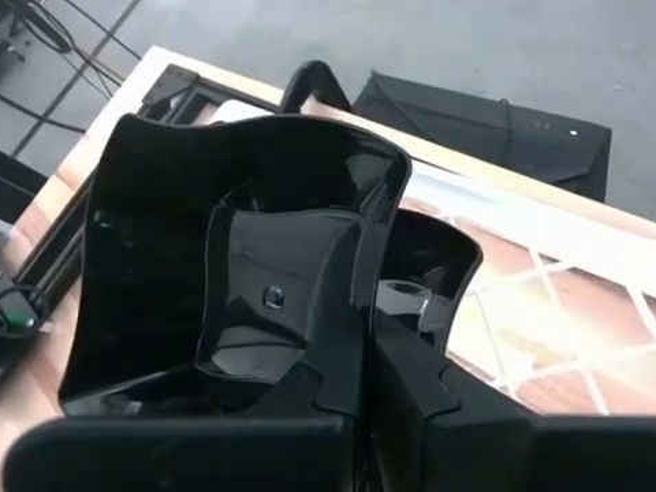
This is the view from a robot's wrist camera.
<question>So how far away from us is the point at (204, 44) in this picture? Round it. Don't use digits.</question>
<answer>One hundred ninety-seven centimetres</answer>
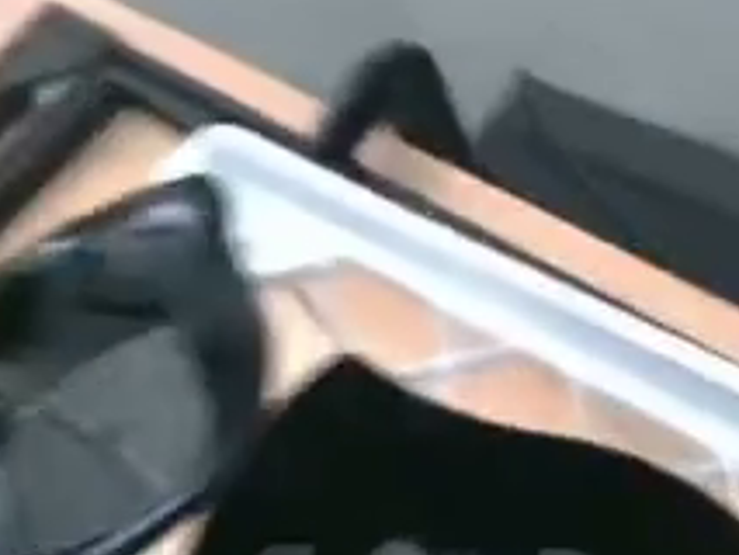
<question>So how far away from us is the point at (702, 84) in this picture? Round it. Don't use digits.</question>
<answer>One hundred forty-eight centimetres</answer>
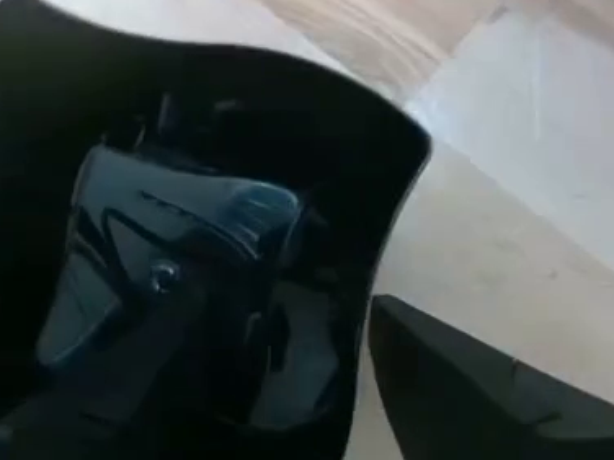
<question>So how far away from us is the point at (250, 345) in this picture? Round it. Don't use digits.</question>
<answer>Eleven centimetres</answer>
